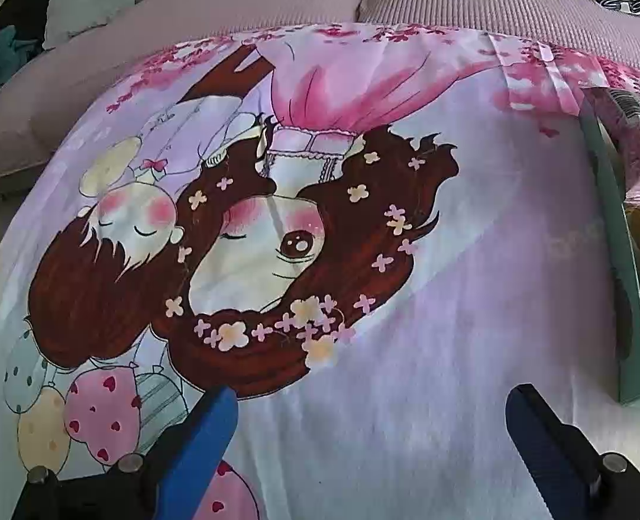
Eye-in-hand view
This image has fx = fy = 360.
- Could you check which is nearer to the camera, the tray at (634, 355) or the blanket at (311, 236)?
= tray
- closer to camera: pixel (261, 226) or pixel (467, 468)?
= pixel (467, 468)
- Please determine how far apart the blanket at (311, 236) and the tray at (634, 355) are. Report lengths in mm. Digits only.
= 181
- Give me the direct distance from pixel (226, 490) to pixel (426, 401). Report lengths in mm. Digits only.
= 104
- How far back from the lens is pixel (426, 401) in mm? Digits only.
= 148
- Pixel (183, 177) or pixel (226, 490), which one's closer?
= pixel (226, 490)
